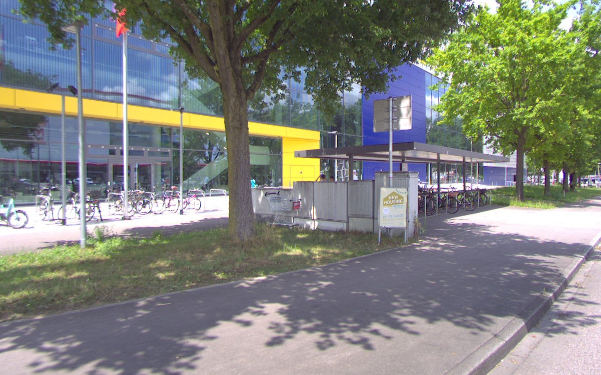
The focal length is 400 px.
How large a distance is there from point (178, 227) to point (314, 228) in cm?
419

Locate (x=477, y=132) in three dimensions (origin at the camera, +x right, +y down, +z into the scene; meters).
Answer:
(16.20, -4.90, 35.94)

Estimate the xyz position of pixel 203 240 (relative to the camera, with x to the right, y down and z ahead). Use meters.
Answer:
(-2.20, 1.16, 9.02)

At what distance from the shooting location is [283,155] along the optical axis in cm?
3272

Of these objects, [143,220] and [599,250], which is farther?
[143,220]

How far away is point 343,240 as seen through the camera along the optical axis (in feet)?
30.4

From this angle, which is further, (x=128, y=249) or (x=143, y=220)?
(x=143, y=220)

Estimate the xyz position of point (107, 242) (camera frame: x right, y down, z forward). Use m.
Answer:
(-4.07, 1.12, 8.40)

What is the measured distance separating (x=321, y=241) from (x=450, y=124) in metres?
21.3

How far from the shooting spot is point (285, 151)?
32787 mm

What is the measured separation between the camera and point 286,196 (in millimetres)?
12403

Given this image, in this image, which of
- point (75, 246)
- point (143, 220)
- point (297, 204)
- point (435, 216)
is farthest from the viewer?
point (435, 216)

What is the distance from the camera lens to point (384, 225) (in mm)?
8932

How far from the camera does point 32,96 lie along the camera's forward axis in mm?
18030

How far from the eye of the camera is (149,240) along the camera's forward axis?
9.42m

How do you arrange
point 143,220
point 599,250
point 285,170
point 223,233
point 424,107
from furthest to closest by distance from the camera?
point 424,107 → point 285,170 → point 143,220 → point 599,250 → point 223,233

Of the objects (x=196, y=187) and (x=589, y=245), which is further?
(x=196, y=187)

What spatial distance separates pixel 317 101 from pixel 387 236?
517 centimetres

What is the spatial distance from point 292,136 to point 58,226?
74.2ft

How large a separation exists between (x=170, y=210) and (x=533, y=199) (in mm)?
23014

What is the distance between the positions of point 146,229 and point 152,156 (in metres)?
13.5

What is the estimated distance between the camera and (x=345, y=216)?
1093cm

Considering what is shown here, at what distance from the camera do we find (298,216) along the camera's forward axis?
476 inches
